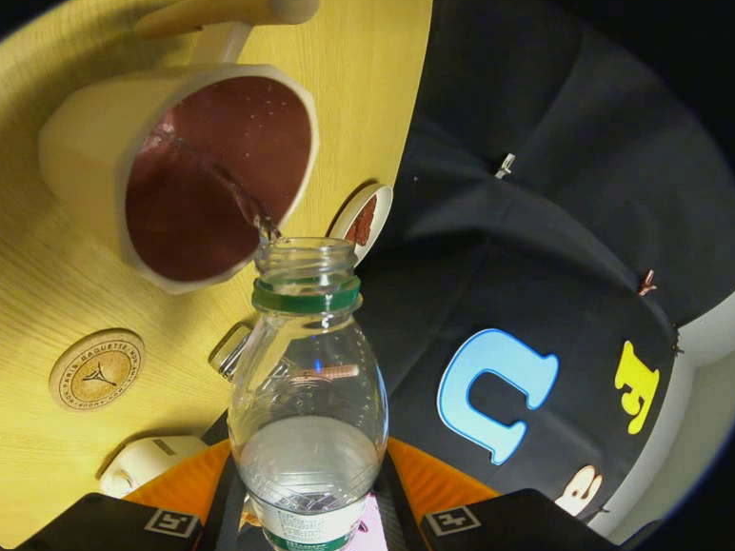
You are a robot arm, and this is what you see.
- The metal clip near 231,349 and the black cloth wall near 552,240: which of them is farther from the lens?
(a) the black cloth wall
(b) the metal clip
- (a)
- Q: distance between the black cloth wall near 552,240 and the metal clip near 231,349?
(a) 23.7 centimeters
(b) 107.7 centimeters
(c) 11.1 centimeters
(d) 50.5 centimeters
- (b)
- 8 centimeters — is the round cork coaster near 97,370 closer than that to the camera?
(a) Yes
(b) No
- (b)
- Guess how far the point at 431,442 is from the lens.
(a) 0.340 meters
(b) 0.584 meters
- (b)
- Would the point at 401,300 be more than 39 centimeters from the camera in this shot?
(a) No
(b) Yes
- (b)
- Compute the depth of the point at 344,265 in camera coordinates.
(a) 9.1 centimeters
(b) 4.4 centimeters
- (a)
